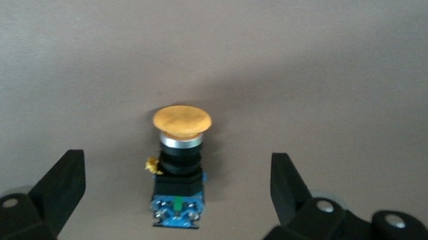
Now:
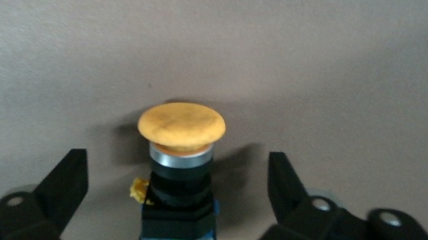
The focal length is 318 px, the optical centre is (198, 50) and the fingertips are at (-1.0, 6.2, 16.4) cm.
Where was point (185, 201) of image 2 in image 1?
[183, 171]
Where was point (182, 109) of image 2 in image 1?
[182, 110]
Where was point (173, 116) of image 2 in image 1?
[176, 114]
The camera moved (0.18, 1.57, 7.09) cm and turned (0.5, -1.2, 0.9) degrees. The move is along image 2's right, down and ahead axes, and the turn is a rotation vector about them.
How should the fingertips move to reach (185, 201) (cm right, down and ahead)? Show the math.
Same point in image 1: (183, 171)
Lens distortion: small
Without the rotation = (183, 171) rotated by (-0.5, 1.2, -0.9) degrees = (192, 174)
Disparity in y = 174 - 201 = -27 px
Pixels from centre = 174 - 50 = 124 px
Depth = (focal length · move down - pixels from centre · move ahead) / disparity = (318 · 1.57 - 124 · 7.09) / (-27) = (499.26 - 879.16) / (-27) = -379.9 / (-27) = 14.1 cm
Right of the camera = (x - centre x) · depth / focal length = (185 - 198) · 14.1 / 318 = -0.6 cm
Down from the camera = (y - centre y) · depth / focal length = (201 - 50) · 14.1 / 318 = 6.7 cm
From the fingertips = (right, down, depth) - fingertips = (-0.6, 6.7, 14.1) - (-1.0, 6.2, 16.4) = (0.4, 0.5, -2.3) cm
Would the fingertips close on that exact spot? yes
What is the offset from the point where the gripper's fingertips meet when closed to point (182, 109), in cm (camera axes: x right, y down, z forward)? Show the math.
Same point in image 1: (182, 110)
Lens distortion: small
Without the rotation = (182, 110) rotated by (-0.5, 1.2, -0.9) degrees = (190, 113)
Disparity in x = 190 - 182 = 8 px, too small to triangulate
Depth by eye ≈ 15.1 cm
Right of the camera = (x - centre x) · depth / focal length = (182 - 198) · 15.1 / 318 = -0.8 cm
Down from the camera = (y - centre y) · depth / focal length = (109 - 50) · 15.1 / 318 = 2.8 cm
From the fingertips = (right, down, depth) - fingertips = (-0.8, 2.8, 15.1) - (-1.0, 6.2, 16.4) = (0.2, -3.4, -1.3) cm
Would the fingertips close on that exact spot? no
